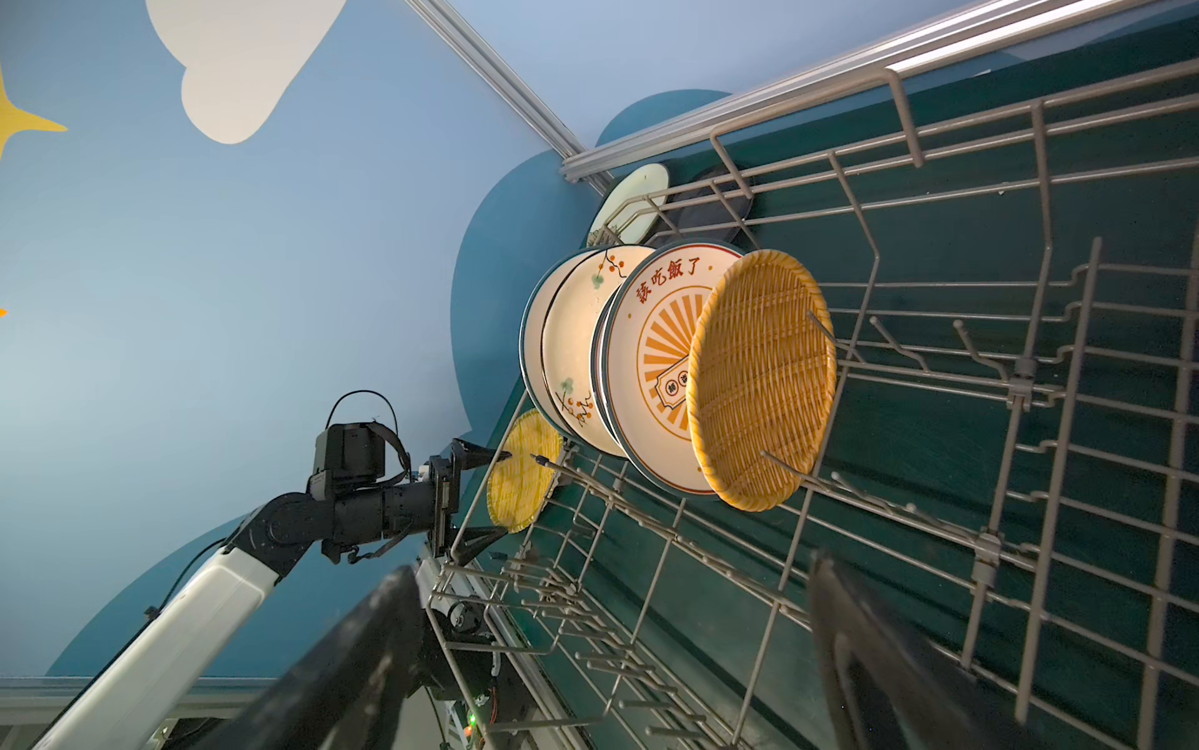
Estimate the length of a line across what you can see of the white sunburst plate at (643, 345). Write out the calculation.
Real size ~ 17.2 cm
Edges: (646, 474), (673, 246)
Size in pixels = sqrt((673 - 646)**2 + (474 - 246)**2) = 230 px
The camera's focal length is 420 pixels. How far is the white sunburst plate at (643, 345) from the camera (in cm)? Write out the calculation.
Depth = focal length * real size / size in pixels = 420 * 17.2 / 230 = 31.4 cm
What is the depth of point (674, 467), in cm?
33.5
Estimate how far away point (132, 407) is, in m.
0.545
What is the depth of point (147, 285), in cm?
53.9
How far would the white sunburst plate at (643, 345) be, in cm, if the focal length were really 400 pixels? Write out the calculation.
Depth = focal length * real size / size in pixels = 400 * 17.2 / 230 = 29.9 cm
